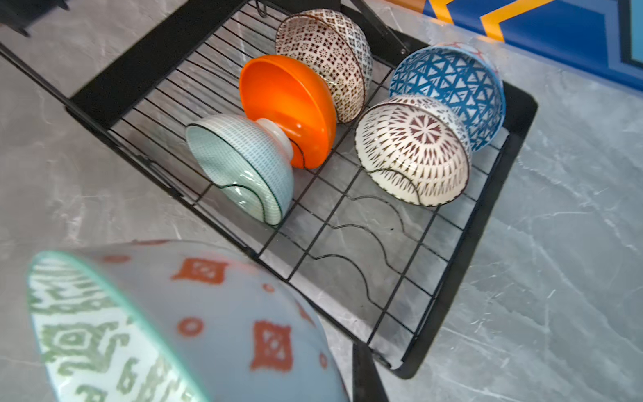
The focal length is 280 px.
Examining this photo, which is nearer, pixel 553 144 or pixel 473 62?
pixel 473 62

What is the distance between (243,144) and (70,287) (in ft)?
0.48

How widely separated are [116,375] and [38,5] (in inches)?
9.13

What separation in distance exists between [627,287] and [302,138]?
1.219 ft

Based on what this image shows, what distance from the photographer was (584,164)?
1.031ft

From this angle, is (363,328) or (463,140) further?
(363,328)

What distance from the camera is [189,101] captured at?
37.6cm

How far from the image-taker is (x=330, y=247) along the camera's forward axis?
0.30 meters

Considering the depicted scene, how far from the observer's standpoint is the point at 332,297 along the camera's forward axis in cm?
28.1

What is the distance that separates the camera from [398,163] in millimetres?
307

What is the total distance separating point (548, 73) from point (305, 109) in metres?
0.35

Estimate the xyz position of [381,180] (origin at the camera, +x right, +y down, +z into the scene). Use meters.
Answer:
(0.068, -0.022, 0.306)

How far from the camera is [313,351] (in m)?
0.06

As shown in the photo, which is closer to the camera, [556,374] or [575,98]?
[556,374]

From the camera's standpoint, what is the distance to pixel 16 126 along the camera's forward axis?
1.251ft

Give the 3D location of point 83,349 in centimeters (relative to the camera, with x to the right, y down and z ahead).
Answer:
(-8.7, 5.1, 10.7)

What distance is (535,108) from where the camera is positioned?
0.865ft

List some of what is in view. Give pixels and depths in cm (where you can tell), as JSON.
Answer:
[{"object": "orange bowl", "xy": [290, 106], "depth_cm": 30.7}, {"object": "white lattice bowl", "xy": [413, 149], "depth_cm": 29.8}, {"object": "dish rack", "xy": [516, 131], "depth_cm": 28.7}, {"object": "cream dotted bowl", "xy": [324, 51], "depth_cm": 26.2}, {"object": "mint bowl", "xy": [244, 169]}, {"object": "blue triangle bowl", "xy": [451, 84], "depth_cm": 29.8}]
